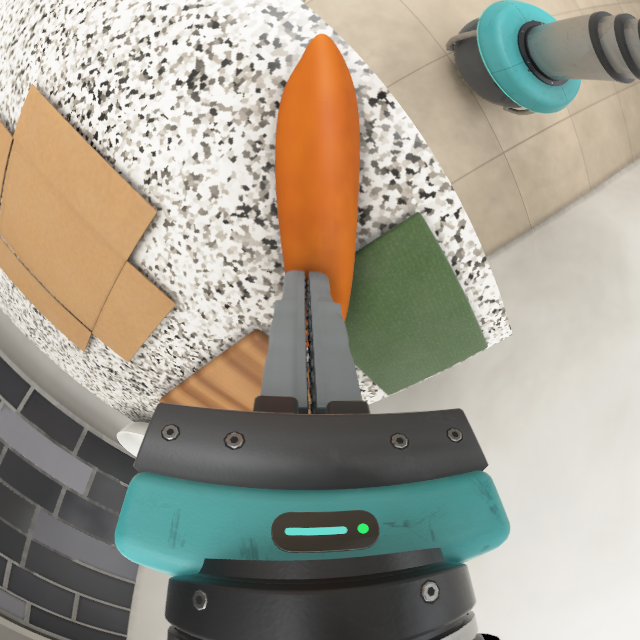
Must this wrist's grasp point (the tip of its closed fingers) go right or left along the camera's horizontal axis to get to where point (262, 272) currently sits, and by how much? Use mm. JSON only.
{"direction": "left", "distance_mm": 36}

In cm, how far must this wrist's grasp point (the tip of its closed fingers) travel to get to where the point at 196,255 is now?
9.9

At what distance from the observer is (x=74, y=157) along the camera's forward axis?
0.431 ft

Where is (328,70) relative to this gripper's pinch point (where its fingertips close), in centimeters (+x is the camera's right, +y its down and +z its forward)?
(1.3, -10.0, -6.9)

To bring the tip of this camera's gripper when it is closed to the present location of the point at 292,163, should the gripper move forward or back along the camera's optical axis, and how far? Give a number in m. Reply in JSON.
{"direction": "back", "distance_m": 0.035}

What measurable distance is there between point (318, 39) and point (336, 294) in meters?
0.15

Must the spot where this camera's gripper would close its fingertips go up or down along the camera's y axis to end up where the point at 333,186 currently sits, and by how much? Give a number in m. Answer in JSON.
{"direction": "up", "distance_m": 0.046}

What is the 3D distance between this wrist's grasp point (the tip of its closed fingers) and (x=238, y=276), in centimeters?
7.3

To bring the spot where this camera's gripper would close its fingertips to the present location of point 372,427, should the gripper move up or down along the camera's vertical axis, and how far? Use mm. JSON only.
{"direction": "down", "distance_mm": 47}

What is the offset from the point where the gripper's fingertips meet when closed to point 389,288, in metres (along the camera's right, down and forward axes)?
(0.061, -0.002, 0.037)

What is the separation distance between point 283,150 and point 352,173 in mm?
40

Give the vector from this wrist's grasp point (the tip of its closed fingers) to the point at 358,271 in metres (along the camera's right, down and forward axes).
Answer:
(0.036, -0.013, 0.030)

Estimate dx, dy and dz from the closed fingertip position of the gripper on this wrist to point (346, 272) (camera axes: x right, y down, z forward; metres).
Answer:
(0.024, -0.007, -0.002)

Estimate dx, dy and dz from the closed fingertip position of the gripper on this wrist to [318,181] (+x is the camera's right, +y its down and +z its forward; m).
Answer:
(0.008, -0.048, -0.038)

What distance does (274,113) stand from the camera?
0.14 metres

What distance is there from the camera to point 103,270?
0.663ft

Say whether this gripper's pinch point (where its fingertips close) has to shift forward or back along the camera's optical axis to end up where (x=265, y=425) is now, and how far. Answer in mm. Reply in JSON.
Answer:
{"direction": "back", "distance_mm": 108}

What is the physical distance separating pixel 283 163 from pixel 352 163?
1.47 inches

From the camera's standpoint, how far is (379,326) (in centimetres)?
22.8

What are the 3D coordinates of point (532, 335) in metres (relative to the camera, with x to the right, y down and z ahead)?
(0.714, 0.052, 0.746)
